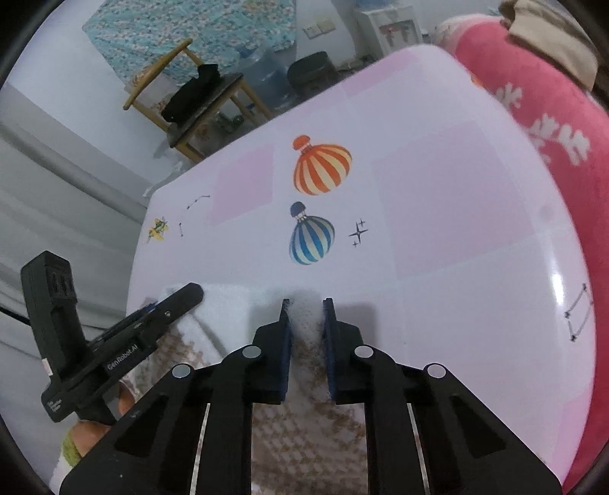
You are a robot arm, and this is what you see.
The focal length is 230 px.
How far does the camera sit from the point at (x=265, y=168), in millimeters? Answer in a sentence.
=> The point at (x=265, y=168) has a depth from the camera of 239 millimeters.
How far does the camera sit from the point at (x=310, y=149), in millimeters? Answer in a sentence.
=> The point at (x=310, y=149) has a depth from the camera of 214 millimeters.
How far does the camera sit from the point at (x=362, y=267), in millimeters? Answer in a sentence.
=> The point at (x=362, y=267) has a depth from the camera of 153 millimeters.
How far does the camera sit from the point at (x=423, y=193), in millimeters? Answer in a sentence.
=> The point at (x=423, y=193) has a depth from the camera of 145 millimeters.
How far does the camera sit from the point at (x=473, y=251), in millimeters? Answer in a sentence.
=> The point at (x=473, y=251) has a depth from the camera of 117 millimeters.
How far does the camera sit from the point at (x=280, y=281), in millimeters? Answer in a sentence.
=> The point at (x=280, y=281) has a depth from the camera of 180 millimeters.
